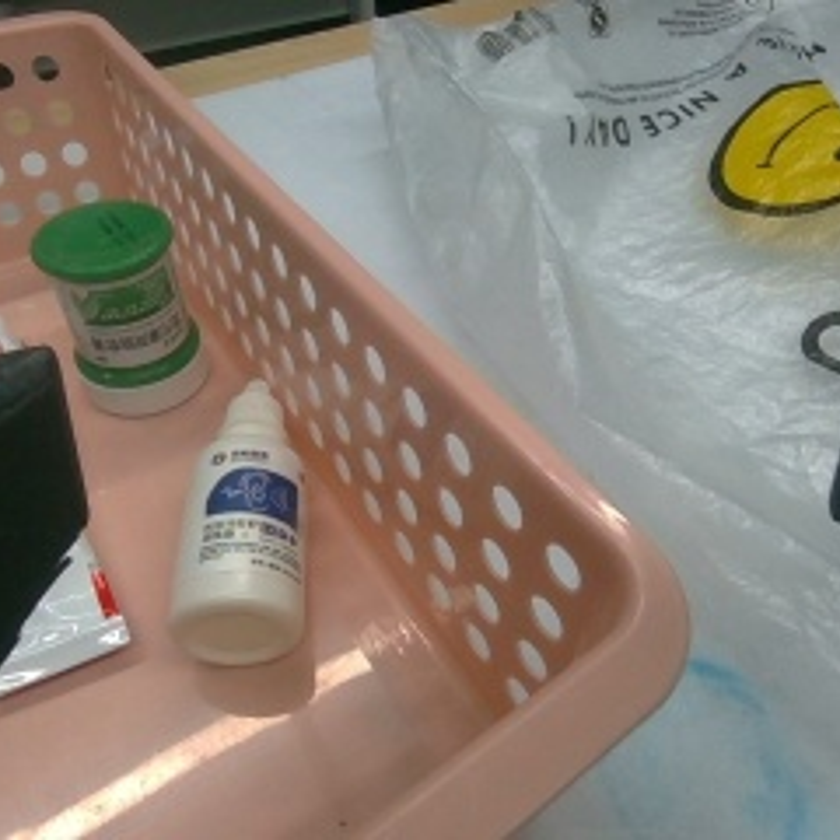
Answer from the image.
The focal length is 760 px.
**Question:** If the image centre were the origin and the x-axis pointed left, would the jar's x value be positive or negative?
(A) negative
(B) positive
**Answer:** (B) positive

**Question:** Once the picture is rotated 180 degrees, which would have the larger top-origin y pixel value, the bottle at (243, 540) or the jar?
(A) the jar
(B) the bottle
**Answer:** (A) the jar

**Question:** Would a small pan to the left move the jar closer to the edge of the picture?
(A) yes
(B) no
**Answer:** (B) no

